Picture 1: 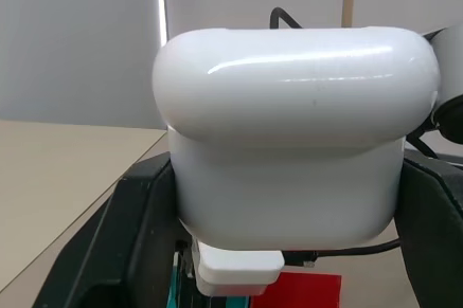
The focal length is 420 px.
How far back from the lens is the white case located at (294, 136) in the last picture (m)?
~0.076 m
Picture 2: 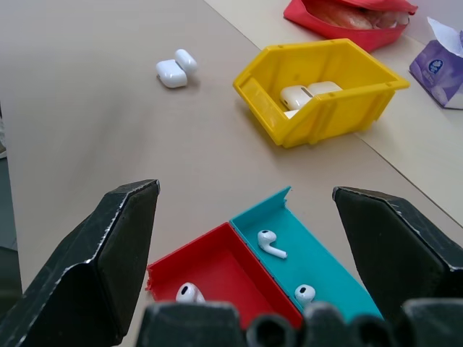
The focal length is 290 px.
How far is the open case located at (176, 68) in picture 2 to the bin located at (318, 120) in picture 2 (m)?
~0.205 m
